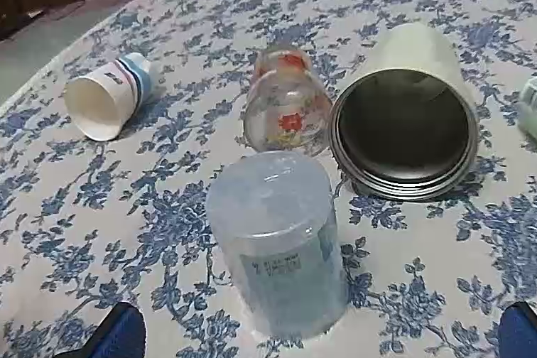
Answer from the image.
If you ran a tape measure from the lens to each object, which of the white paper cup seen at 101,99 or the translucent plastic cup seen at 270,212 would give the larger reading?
the white paper cup
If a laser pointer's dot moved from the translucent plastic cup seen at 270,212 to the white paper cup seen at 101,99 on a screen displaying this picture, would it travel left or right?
left
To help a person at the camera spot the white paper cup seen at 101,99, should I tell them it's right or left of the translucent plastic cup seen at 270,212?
left
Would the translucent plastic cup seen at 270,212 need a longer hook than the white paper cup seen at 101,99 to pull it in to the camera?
no
